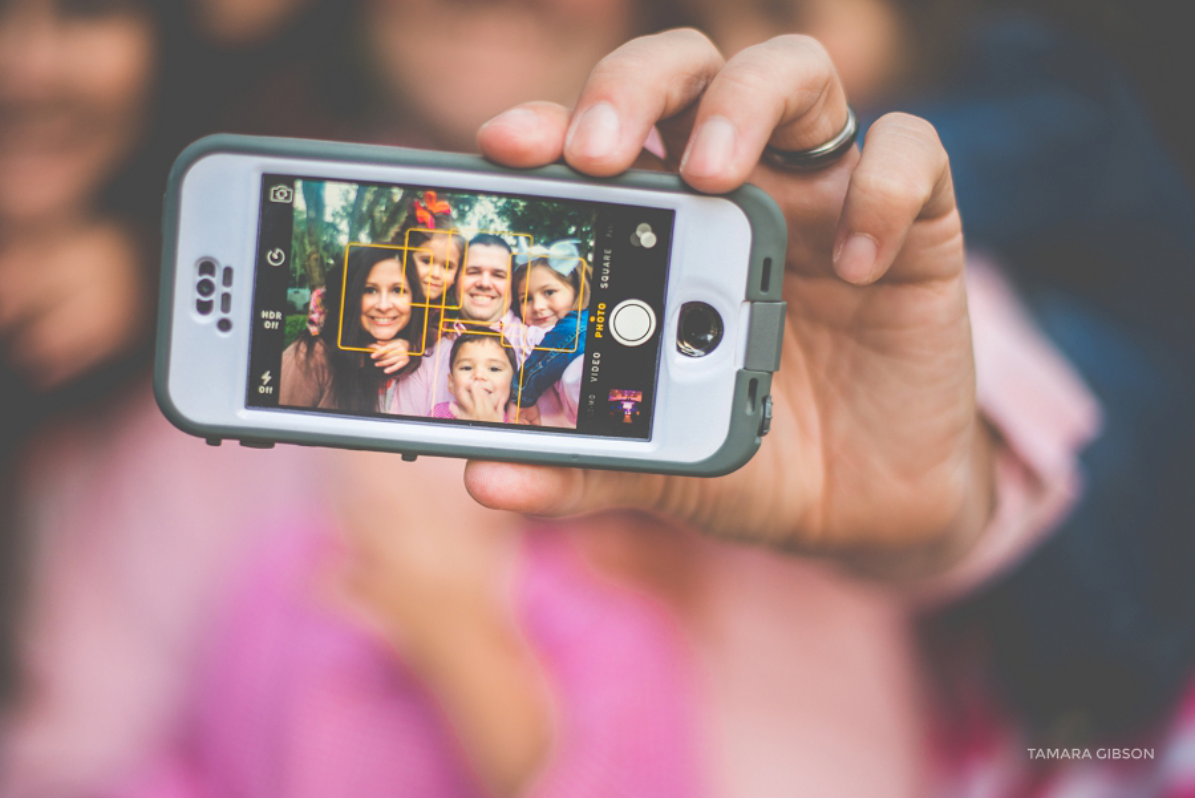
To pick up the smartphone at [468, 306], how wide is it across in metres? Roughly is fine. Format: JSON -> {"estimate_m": 0.06}
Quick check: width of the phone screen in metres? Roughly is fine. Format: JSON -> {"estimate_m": 0.05}
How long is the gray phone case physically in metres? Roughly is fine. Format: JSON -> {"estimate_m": 0.13}
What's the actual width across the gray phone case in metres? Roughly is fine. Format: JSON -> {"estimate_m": 0.06}
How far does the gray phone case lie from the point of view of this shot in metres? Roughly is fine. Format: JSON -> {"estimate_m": 0.19}
